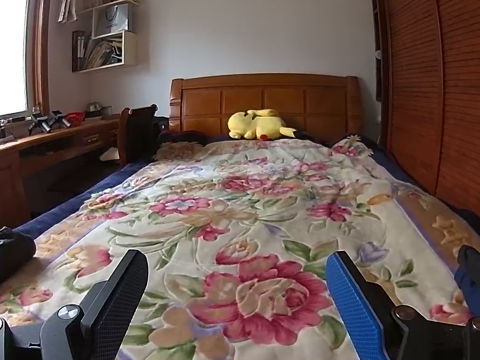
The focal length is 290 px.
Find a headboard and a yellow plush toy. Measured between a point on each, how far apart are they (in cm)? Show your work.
Headboard: at (320, 105), depth: about 193.4 cm
Yellow plush toy: at (253, 123), depth: about 186.6 cm
Offset across the image: about 50.9 cm
Depth offset = 193.4 - 186.6 = 6.8 cm
Total distance = sqrt(offset across the image^2 + depth offset^2) = sqrt(50.9^2 + 6.8^2) = 51.4 cm
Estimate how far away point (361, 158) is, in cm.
144.9
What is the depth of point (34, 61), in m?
1.574
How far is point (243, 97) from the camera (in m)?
2.013
